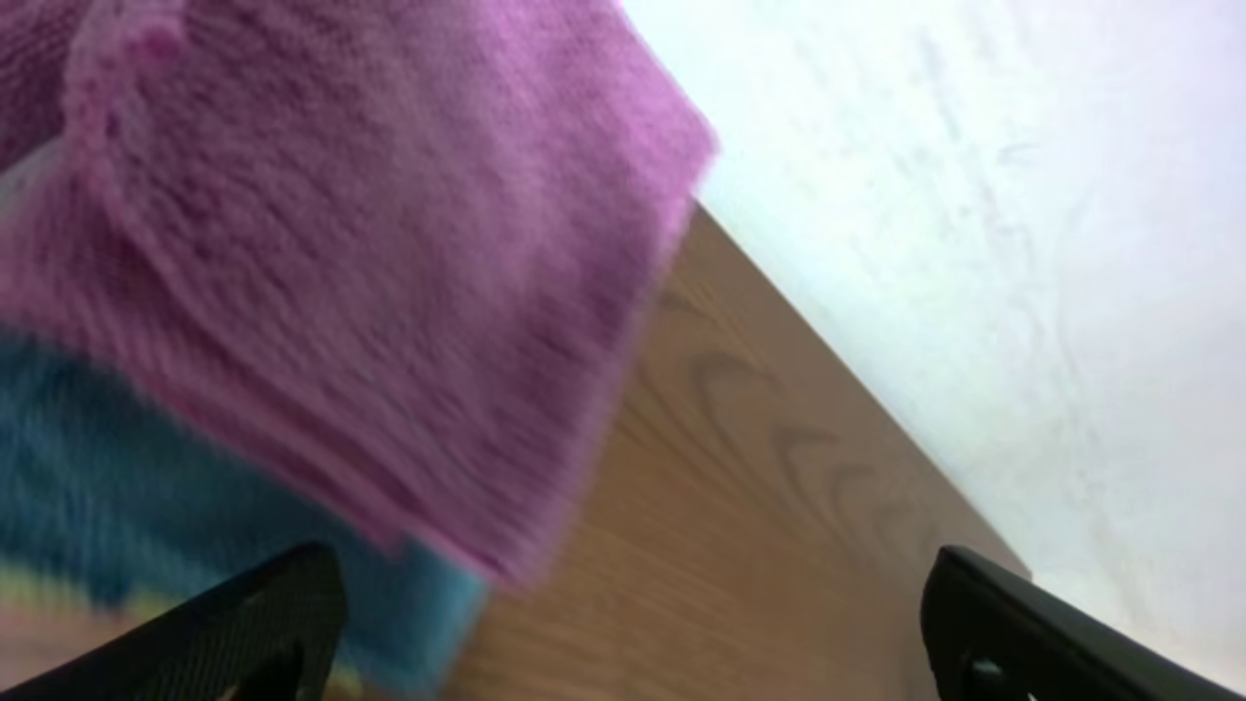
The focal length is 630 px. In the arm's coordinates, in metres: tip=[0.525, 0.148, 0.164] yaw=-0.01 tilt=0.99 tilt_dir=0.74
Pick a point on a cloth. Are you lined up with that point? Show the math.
Cloth: at (141, 516)
Going straight down, the gripper lands at: (242, 502)
Gap right in the image ≈ -0.027 m
Gap up in the image ≈ -0.002 m
Image right, in the arm's axes = (cos(yaw), sin(yaw)) = (cos(-0.01), sin(-0.01)) = (1.000, -0.010)
Image up, in the arm's axes = (-sin(yaw), cos(yaw)) = (0.010, 1.000)
Move = gap right · image right + gap up · image up = -0.027 · (1.000, -0.010) + (-0.002) · (0.010, 1.000) = (-0.027, -0.002) m
New position = tip + move = (0.525, 0.148) + (-0.027, -0.002) = (0.498, 0.146) m
Length of the move = √((-0.027)² + (-0.002)²) = 0.027 m
Lined up (within 0.02 m)? 0.027 ≥ 0.02, so no
